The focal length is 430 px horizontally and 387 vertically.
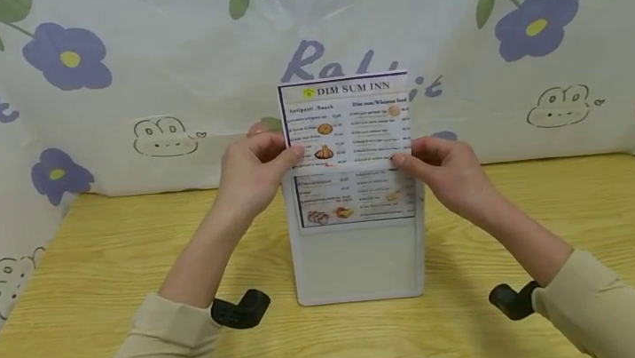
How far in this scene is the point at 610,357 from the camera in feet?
1.128

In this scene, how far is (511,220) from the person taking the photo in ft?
1.330

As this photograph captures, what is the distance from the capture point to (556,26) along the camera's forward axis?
55.3 cm

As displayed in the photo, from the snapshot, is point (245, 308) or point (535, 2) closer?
point (245, 308)

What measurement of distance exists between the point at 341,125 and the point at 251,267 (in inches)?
11.49

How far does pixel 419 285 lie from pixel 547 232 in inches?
8.81

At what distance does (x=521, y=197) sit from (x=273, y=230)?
40.4 centimetres

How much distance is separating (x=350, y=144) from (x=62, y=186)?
1.762ft

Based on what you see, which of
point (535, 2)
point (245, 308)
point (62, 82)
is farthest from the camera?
point (62, 82)

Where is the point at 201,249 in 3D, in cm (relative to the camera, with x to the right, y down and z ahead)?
(-10.1, 6.7, 39.1)

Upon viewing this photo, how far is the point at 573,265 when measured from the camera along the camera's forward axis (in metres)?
0.366

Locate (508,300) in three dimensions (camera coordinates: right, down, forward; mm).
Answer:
(185, 129, 426)

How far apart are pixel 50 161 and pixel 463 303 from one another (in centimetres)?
65.9

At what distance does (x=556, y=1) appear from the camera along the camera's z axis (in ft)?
1.738

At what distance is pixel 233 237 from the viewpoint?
413mm

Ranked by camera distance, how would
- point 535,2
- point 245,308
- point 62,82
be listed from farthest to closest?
point 62,82 → point 535,2 → point 245,308

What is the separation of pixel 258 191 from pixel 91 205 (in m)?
0.466

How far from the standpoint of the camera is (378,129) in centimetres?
47.7

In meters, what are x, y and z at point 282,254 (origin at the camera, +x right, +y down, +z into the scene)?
(-0.051, 0.122, 0.656)

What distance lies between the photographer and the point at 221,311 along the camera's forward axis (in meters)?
0.410

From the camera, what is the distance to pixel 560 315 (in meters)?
0.371

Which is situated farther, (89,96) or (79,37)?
(89,96)
